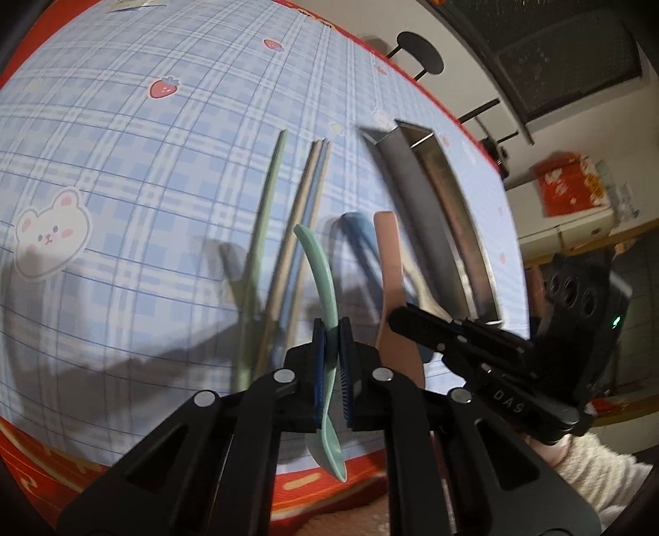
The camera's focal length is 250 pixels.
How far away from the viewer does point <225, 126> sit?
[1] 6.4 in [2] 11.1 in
[1]
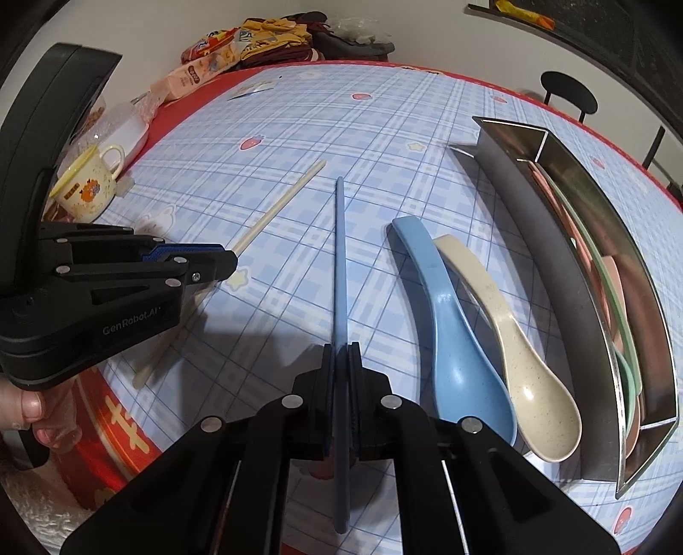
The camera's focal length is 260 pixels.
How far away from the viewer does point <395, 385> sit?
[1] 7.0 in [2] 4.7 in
[2]
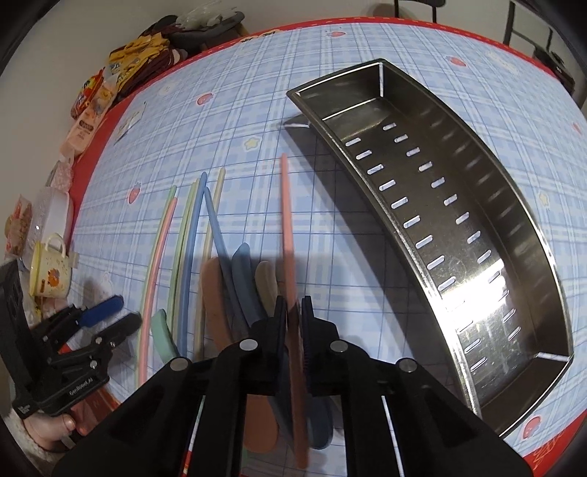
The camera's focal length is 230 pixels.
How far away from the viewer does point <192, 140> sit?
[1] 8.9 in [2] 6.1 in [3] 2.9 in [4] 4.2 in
[1]
